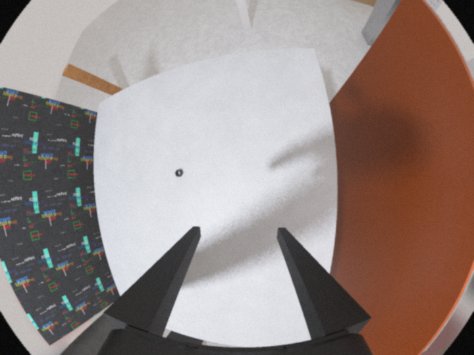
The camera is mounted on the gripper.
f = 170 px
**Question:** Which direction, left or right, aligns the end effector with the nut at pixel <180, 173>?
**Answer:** Left, I think.

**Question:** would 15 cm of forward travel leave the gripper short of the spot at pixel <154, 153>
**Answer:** yes

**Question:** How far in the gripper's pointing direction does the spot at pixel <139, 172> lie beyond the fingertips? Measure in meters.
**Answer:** 0.243 m.

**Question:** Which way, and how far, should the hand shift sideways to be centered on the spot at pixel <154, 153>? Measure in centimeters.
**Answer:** 21.8 cm left to line up with the spot at pixel <154, 153>.

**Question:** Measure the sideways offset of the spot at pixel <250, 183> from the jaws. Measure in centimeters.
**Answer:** Something like 2.2 cm right.

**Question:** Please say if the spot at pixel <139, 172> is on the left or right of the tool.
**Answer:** My answer: left.

